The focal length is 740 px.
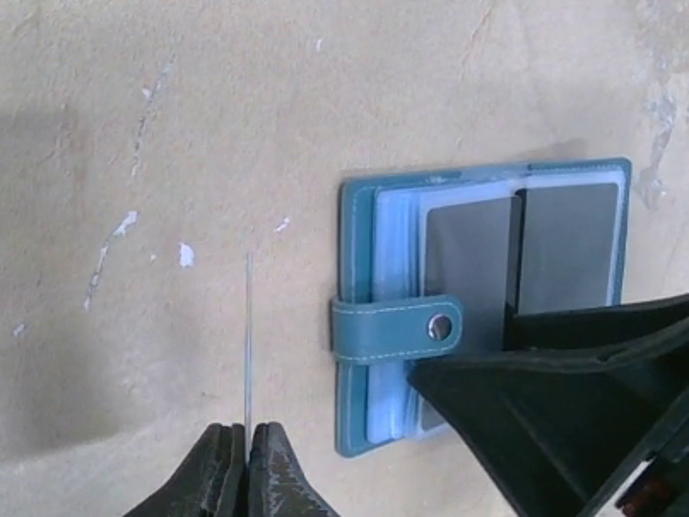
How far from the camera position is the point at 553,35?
1.053 feet

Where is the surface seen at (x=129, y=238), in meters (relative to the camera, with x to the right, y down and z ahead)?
(-0.061, -0.005, 0.206)

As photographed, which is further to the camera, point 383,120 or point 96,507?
point 383,120

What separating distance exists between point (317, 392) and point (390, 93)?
4.28 inches

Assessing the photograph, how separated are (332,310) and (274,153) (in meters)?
0.06

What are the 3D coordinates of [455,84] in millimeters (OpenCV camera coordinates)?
(41, -65, 286)

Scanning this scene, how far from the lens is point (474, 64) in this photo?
0.29m

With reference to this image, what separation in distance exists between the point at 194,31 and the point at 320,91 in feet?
0.16

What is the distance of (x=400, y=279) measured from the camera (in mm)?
262

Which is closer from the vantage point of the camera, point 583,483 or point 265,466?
point 265,466

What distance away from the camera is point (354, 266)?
25.3 centimetres

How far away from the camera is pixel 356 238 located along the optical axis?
0.827 ft

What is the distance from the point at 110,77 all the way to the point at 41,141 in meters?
0.03

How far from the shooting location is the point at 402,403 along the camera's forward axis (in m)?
0.27

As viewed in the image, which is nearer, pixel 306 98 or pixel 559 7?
pixel 306 98

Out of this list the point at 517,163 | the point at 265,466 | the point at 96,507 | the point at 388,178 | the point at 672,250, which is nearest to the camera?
the point at 265,466

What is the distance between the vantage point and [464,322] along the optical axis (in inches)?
11.31

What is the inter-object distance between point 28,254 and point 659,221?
332 millimetres

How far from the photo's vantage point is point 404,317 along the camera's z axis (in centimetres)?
25.5

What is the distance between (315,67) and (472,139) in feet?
0.27

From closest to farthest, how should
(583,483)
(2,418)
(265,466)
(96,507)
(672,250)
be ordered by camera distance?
(265,466) → (2,418) → (96,507) → (583,483) → (672,250)

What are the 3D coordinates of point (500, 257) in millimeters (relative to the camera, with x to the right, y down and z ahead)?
(61, 0, 297)

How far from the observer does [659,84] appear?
385 mm
